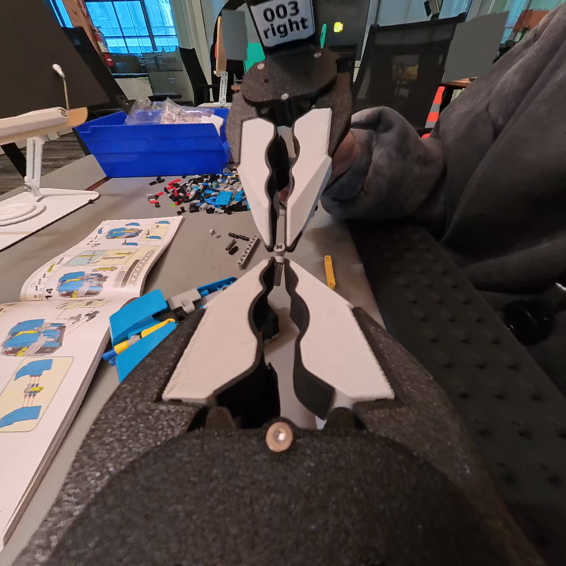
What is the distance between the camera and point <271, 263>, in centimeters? Approx. 12.7 centimeters
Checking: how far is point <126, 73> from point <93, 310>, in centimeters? Approx. 580.7 centimeters
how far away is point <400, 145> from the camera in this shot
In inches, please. Approx. 10.3 inches
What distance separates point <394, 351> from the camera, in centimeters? Approx. 7.6 centimeters
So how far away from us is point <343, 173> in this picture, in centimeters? Approx. 25.6 centimeters
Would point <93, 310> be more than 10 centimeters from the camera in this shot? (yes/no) Yes
